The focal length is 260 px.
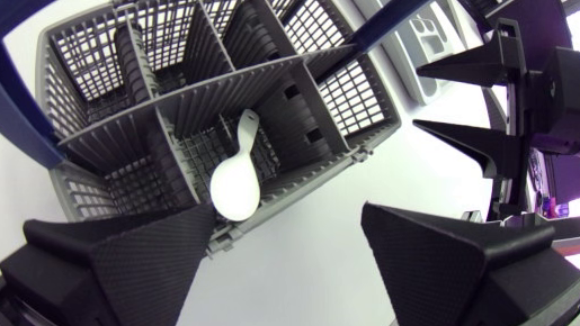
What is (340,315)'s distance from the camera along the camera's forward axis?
264 mm

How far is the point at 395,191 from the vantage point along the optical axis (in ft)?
1.119

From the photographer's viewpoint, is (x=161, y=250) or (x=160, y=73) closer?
(x=161, y=250)

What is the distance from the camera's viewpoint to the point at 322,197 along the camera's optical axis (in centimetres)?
28.2

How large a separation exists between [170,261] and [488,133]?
0.639 feet

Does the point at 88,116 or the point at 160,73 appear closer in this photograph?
the point at 88,116

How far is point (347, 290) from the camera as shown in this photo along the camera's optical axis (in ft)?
0.902

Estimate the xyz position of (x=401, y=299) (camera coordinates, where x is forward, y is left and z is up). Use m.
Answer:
(0.074, -0.038, -0.048)

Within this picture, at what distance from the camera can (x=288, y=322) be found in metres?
0.235

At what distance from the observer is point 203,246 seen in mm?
99

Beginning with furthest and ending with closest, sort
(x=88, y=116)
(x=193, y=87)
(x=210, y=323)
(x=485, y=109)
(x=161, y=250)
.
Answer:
(x=485, y=109)
(x=210, y=323)
(x=88, y=116)
(x=193, y=87)
(x=161, y=250)

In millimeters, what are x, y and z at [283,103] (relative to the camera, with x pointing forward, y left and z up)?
(192, 5, 45)

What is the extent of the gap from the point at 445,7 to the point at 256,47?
3.786 feet

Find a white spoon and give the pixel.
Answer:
(234, 181)

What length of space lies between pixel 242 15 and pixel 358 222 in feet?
0.845

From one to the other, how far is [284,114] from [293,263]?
0.502 ft

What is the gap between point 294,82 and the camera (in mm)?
176

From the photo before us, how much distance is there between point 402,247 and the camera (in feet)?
0.245
